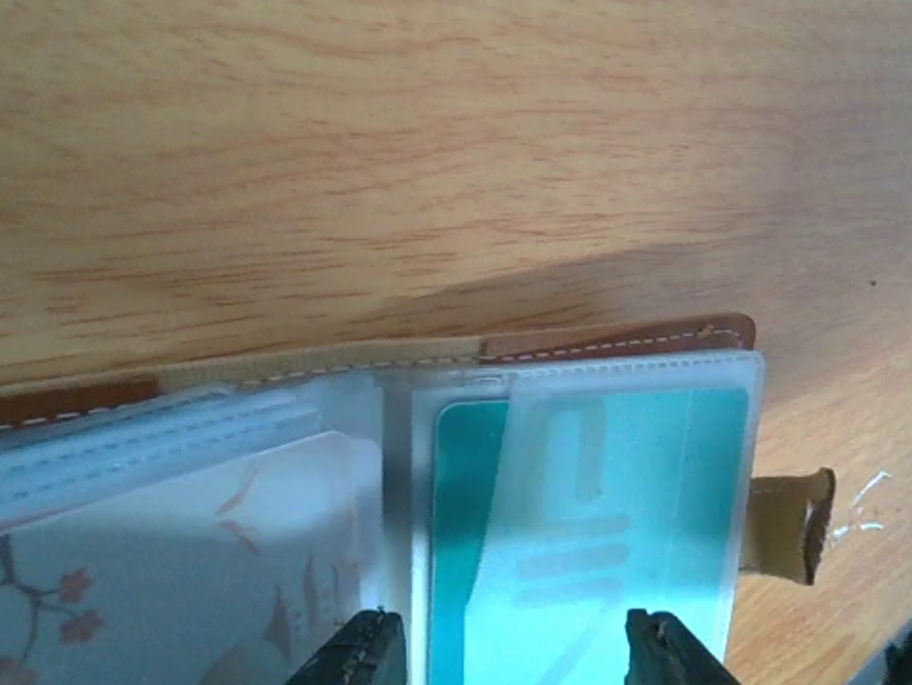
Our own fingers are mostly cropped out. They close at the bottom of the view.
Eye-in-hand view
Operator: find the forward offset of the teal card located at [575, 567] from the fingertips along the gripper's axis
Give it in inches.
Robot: 0.9
